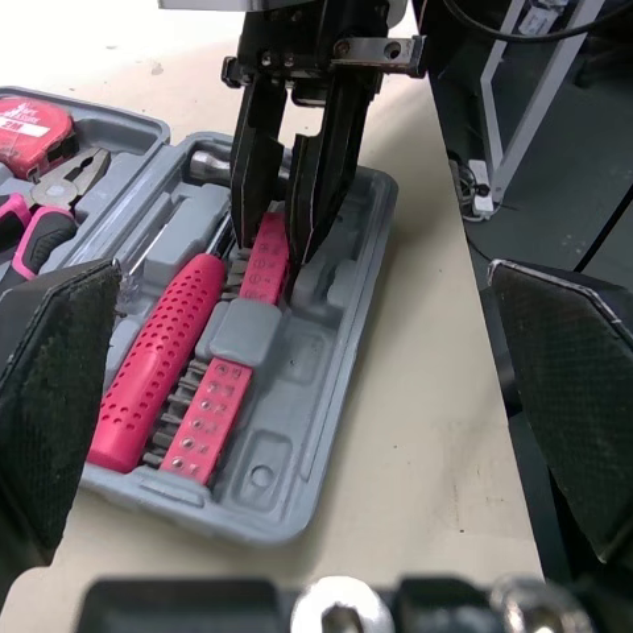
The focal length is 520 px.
> I'm curious how wide the pink studded grip at (169, 335) is.
Close to 20 millimeters.
> Find the depth of the pink studded grip at (169, 335).
194 millimeters.
> Give an estimate of the distance between the pink studded grip at (169, 335) and the pliers at (37, 218).
My estimate is 88 millimeters.
